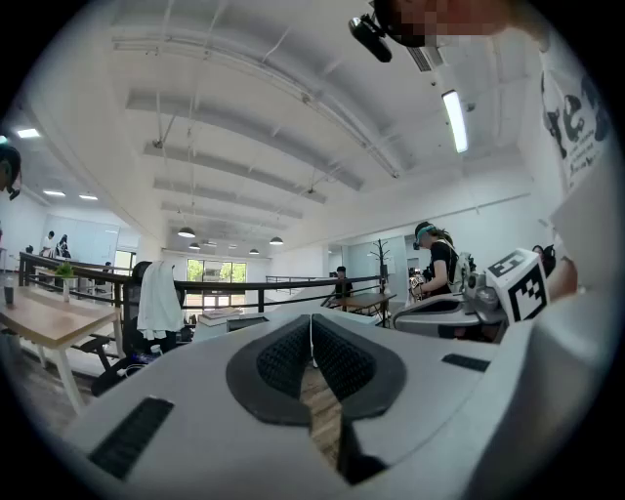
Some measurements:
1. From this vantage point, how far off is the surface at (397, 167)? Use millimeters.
Roughly 3103 mm.
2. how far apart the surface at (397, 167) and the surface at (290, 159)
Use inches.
approx 106.6 in
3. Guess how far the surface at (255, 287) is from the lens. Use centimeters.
Close to 153.6 cm.
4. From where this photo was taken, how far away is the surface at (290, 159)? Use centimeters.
Looks like 338.6 cm.
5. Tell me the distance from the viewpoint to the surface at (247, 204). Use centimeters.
Approximately 516.4 cm.
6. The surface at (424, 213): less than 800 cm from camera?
yes
